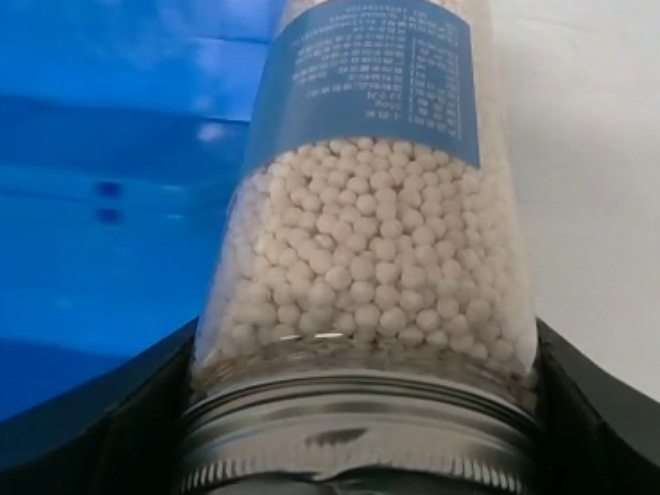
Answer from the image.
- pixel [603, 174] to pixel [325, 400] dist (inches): 12.3
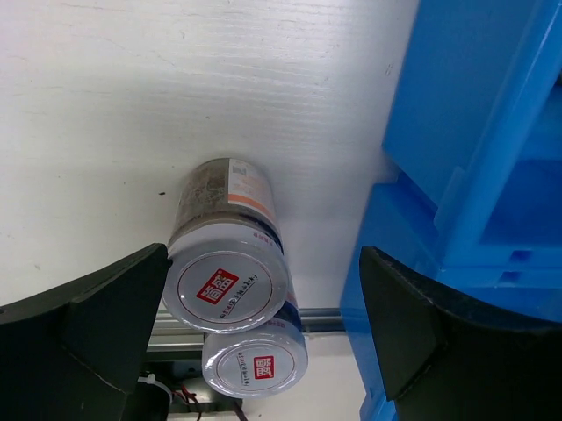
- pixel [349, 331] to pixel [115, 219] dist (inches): 7.8
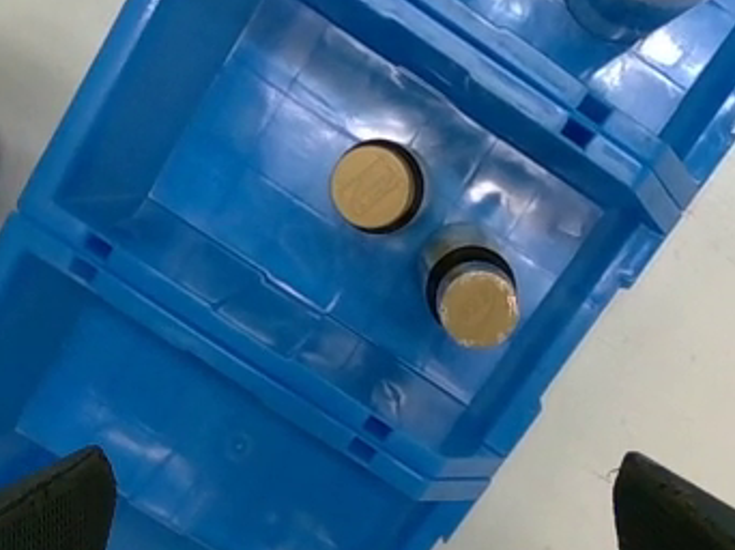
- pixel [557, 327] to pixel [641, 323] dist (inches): 2.7
